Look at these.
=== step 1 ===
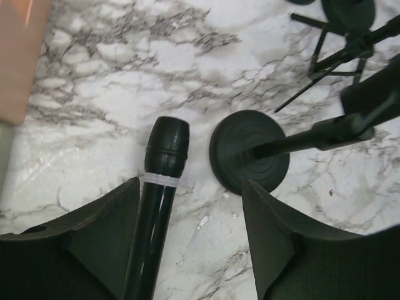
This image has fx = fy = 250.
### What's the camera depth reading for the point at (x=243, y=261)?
From the lens, the point at (x=243, y=261) is about 30.7 cm away.

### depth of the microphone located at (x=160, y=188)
The depth of the microphone located at (x=160, y=188) is 24.5 cm.

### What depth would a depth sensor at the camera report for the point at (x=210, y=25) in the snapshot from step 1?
Relative to the camera, the point at (x=210, y=25) in the snapshot from step 1 sits at a depth of 32.4 cm.

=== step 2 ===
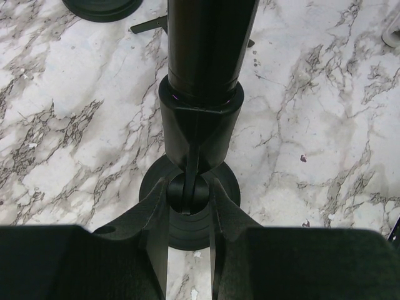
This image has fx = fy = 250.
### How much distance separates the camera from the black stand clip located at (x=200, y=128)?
The depth at the black stand clip located at (x=200, y=128) is 11.6 cm.

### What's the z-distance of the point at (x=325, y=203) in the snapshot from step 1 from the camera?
The point at (x=325, y=203) in the snapshot from step 1 has a depth from the camera of 35.9 cm.

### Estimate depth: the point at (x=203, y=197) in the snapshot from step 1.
The z-distance from the camera to the point at (x=203, y=197) in the snapshot from step 1 is 29.8 cm.

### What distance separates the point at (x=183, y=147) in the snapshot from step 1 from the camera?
The photo places the point at (x=183, y=147) in the snapshot from step 1 at a depth of 25.3 cm.

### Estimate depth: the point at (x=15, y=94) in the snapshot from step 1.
The distance between the lens and the point at (x=15, y=94) in the snapshot from step 1 is 21.3 cm.

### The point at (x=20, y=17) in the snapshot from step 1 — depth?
From the lens, the point at (x=20, y=17) in the snapshot from step 1 is about 20.2 cm away.

